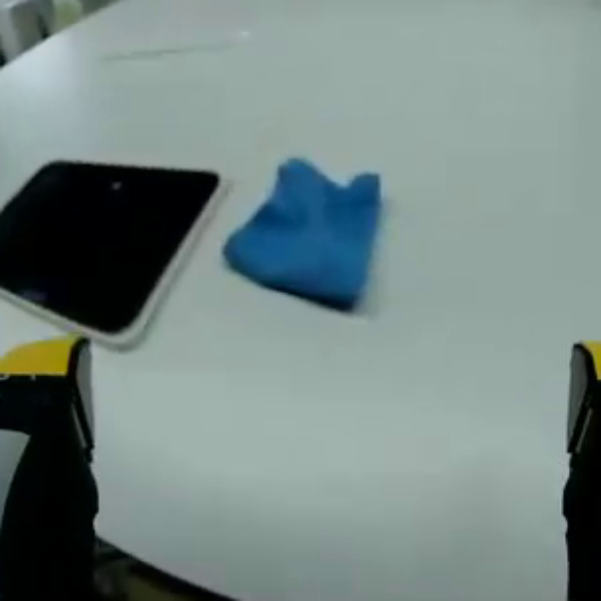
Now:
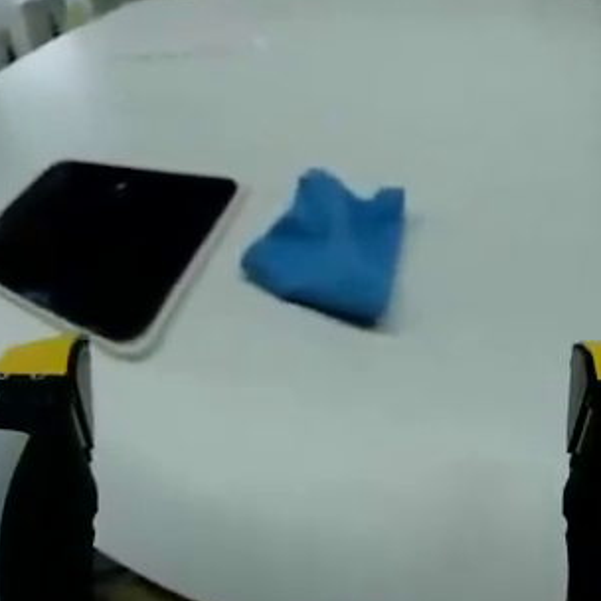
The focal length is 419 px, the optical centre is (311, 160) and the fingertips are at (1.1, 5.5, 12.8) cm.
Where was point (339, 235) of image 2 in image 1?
[316, 222]
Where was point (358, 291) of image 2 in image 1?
[336, 276]
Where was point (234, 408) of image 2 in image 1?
[219, 393]
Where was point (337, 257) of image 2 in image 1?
[315, 244]
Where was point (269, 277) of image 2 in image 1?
[250, 265]
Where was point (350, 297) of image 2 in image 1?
[329, 282]
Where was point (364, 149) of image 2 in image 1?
[343, 137]
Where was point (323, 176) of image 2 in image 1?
[302, 166]
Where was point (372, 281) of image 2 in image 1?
[349, 266]
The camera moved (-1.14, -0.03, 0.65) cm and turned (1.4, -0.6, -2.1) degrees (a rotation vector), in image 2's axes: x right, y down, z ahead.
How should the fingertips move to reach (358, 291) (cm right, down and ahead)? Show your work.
In image 1: (336, 276)
Lens distortion: too large to triangulate
Depth ≈ 20.8 cm
Right of the camera ≈ 2.4 cm
Down from the camera ≈ 6.8 cm
From the fingertips = (right, down, depth) − fingertips = (2.4, 6.8, 20.8) − (1.1, 5.5, 12.8) = (1.3, 1.3, 8.0) cm
Between the fingers? no
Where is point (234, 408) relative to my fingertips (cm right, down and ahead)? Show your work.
In image 1: (219, 393)
Lens distortion: too large to triangulate
Depth ≈ 17.4 cm
Right of the camera ≈ -3.7 cm
Down from the camera ≈ 12.0 cm
From the fingertips = (right, down, depth) − fingertips = (-3.7, 12.0, 17.4) − (1.1, 5.5, 12.8) = (-4.8, 6.5, 4.6) cm
Between the fingers? no
